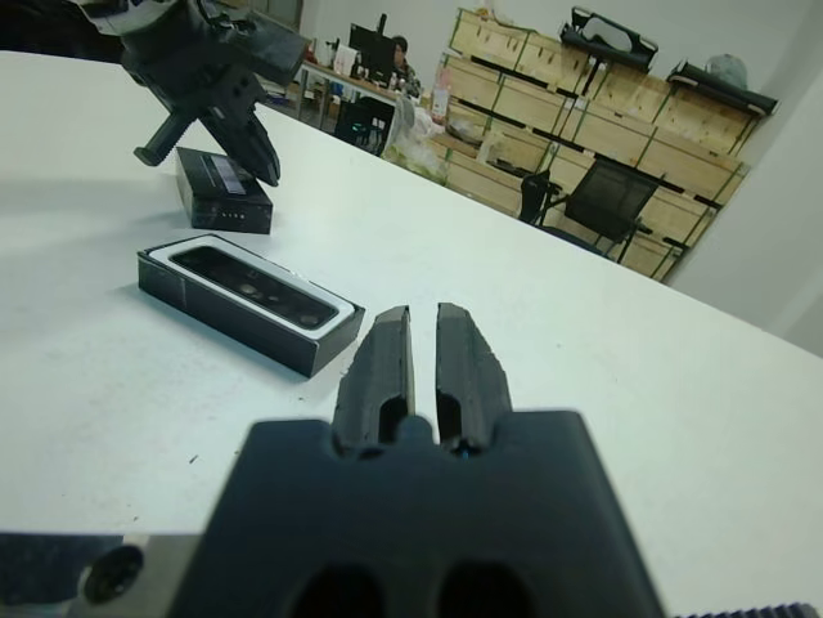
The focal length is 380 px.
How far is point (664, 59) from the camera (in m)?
2.701
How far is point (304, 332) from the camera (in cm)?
18.1
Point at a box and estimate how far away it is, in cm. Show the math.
Pixel: (238, 292)
Endpoints: (153, 248), (344, 347)
Size in pixels = √((344 − 153)² + (347 − 248)²) = 215 px
Physical size ≈ 10.9 cm
Depth = focal length × physical size / size in pixels = 380 × 10.9 / 215 = 19.3 cm
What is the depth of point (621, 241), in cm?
255.3
